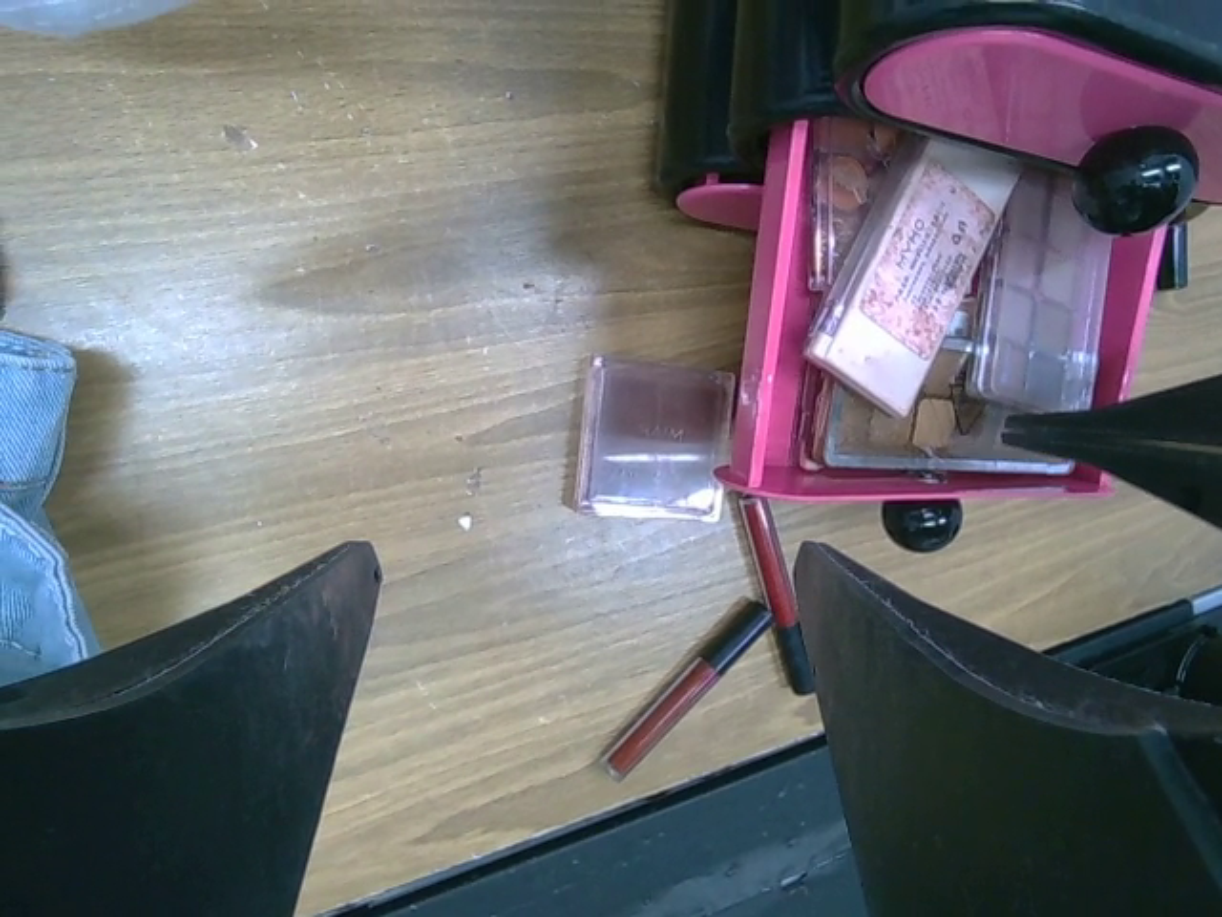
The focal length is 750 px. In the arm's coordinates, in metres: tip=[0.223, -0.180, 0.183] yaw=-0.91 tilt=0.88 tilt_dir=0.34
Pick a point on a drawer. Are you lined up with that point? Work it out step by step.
Drawer: at (764, 308)
Spot straight below the gripper: (454, 493)
Gap right in the picture ≈ 0.087 m
Gap up in the picture ≈ 0.065 m
Picture right, in the arm's axes = (cos(yaw), sin(yaw)) = (cos(-0.91), sin(-0.91)) = (0.614, -0.790)
Picture up, in the arm's axes = (-sin(yaw), cos(yaw)) = (0.790, 0.614)
Move = gap right × picture right + gap up × picture up = 0.087 × (0.614, -0.790) + 0.065 × (0.790, 0.614) = (0.105, -0.029) m
Goal = tip + move = (0.223, -0.180) + (0.105, -0.029) = (0.328, -0.209) m
Length of the move = √(0.105² + (-0.029)²) = 0.109 m
Lined up (within 0.02 m)? 0.109 ≥ 0.02, so no
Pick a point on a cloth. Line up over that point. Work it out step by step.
Cloth: at (29, 497)
Spot straight below the gripper: (454, 493)
Gap right in the picture ≈ -0.136 m
Gap up in the picture ≈ 0.006 m
Picture right, in the arm's axes = (cos(yaw), sin(yaw)) = (cos(-0.91), sin(-0.91)) = (0.614, -0.790)
Picture up, in the arm's axes = (-sin(yaw), cos(yaw)) = (0.790, 0.614)
Move = gap right × picture right + gap up × picture up = -0.136 × (0.614, -0.790) + 0.006 × (0.790, 0.614) = (-0.079, 0.111) m
Goal = tip + move = (0.223, -0.180) + (-0.079, 0.111) = (0.144, -0.069) m
Length of the move = √((-0.079)² + 0.111²) = 0.136 m
Lined up before moving (within 0.02 m)? 0.136 ≥ 0.02, so no
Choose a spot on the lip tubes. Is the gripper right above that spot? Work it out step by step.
Lip tubes: at (686, 694)
Spot straight below the gripper: (454, 493)
Gap right in the picture ≈ 0.101 m
Gap up in the picture ≈ -0.095 m
Picture right, in the arm's axes = (cos(yaw), sin(yaw)) = (cos(-0.91), sin(-0.91)) = (0.614, -0.790)
Picture up, in the arm's axes = (-sin(yaw), cos(yaw)) = (0.790, 0.614)
Move = gap right × picture right + gap up × picture up = 0.101 × (0.614, -0.790) + (-0.095) × (0.790, 0.614) = (-0.013, -0.138) m
Goal = tip + move = (0.223, -0.180) + (-0.013, -0.138) = (0.210, -0.318) m
Length of the move = √((-0.013)² + (-0.138)²) = 0.139 m
Lined up (within 0.02 m)? 0.139 ≥ 0.02, so no
